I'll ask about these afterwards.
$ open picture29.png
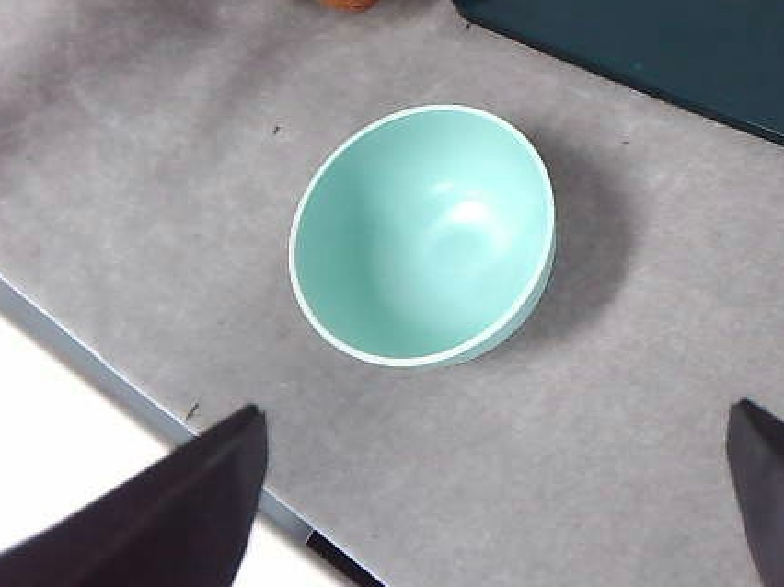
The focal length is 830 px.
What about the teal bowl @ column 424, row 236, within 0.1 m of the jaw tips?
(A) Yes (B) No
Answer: B
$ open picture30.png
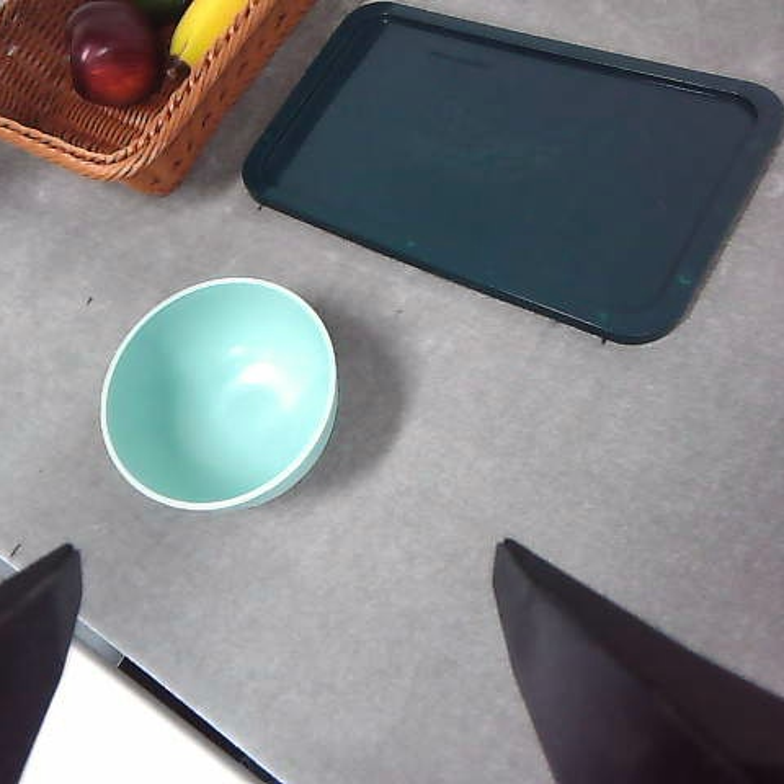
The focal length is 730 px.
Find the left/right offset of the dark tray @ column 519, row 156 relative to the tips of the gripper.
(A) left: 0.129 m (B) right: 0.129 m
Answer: B
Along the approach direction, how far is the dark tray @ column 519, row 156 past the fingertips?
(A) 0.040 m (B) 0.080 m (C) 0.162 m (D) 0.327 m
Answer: D
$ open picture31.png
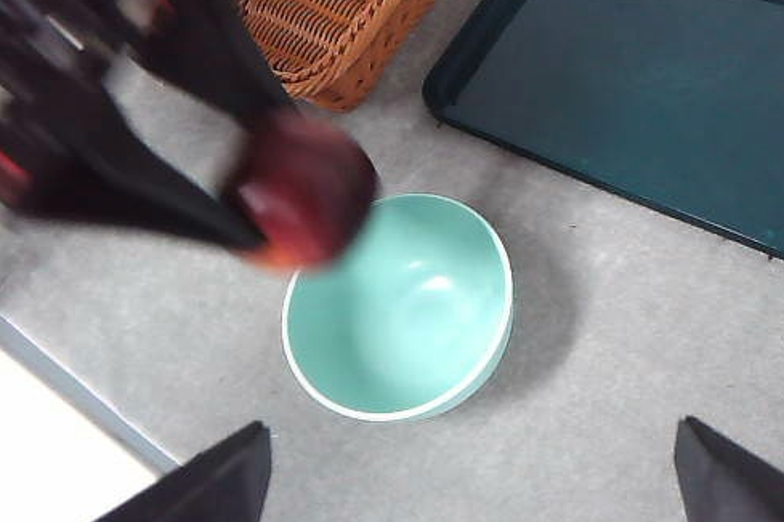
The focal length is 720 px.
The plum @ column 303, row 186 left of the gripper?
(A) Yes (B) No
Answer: A
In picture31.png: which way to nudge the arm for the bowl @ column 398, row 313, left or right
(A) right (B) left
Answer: B
